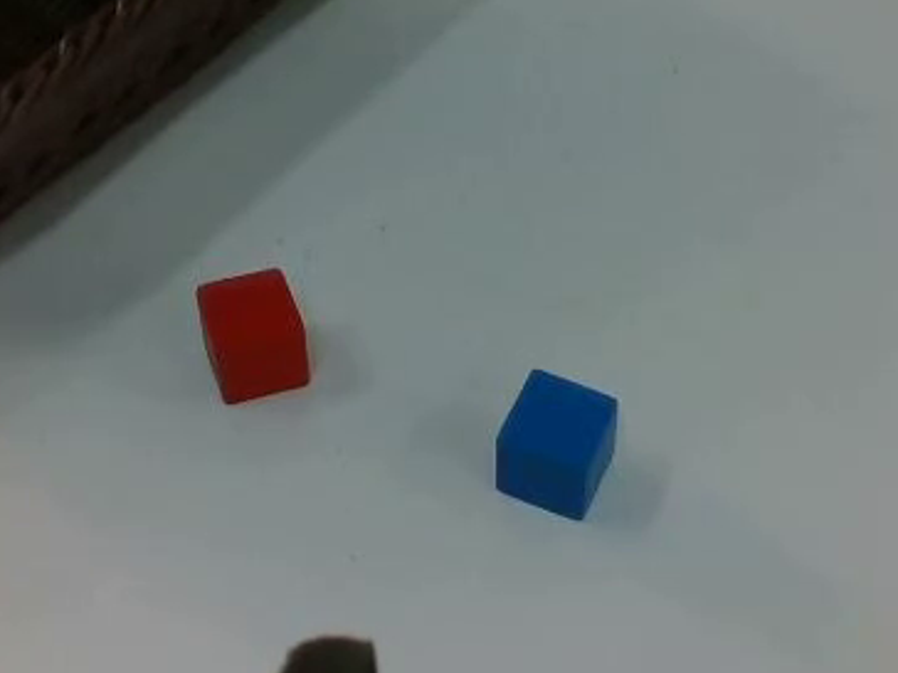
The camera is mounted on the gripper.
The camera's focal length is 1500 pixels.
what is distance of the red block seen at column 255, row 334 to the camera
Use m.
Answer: 0.462 m.
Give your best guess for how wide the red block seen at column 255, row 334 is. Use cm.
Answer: 2.9 cm.
